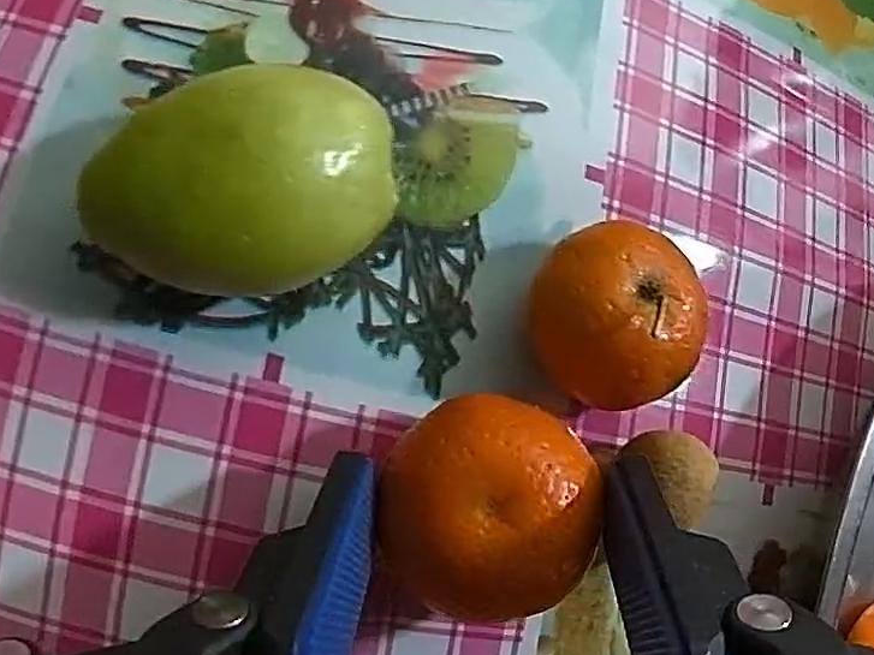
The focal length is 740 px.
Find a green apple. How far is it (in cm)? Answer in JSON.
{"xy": [251, 182], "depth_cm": 10.8}
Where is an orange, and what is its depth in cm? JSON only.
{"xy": [485, 495], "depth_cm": 11.0}
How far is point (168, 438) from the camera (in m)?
0.126
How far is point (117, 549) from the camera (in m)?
0.118
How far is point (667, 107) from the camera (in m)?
0.183
